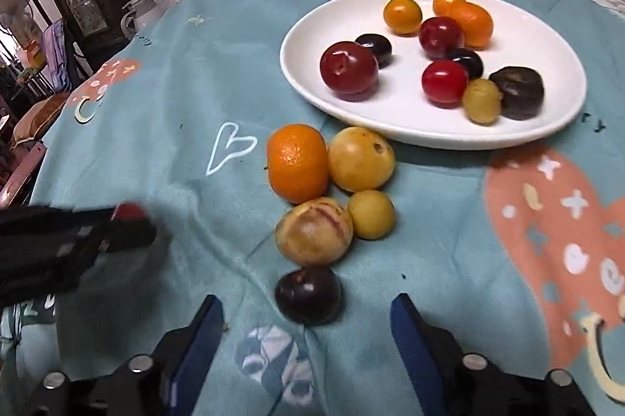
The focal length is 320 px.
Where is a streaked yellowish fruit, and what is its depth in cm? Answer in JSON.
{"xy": [313, 231], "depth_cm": 14.8}
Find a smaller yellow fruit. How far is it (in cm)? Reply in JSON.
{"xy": [370, 214], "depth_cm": 16.0}
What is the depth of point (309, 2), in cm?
34.5
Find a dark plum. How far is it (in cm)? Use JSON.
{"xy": [309, 294], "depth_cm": 14.2}
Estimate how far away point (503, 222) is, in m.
0.152
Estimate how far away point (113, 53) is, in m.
1.293
